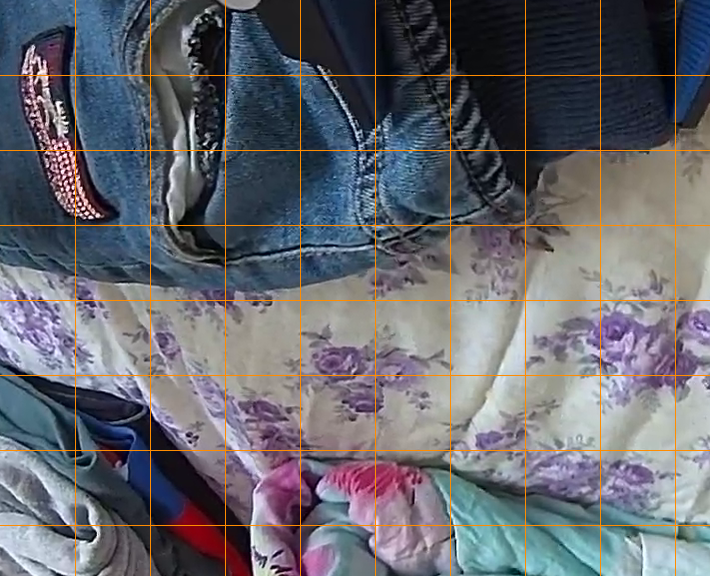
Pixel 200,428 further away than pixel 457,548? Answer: yes
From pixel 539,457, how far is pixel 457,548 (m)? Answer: 0.055 m
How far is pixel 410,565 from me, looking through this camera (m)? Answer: 0.250 m
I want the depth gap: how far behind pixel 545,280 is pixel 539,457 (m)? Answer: 0.065 m
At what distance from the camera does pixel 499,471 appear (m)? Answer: 0.251 m
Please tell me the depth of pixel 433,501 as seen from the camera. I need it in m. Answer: 0.250 m
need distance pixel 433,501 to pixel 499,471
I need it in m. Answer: 0.031 m
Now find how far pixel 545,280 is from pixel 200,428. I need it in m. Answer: 0.235 m
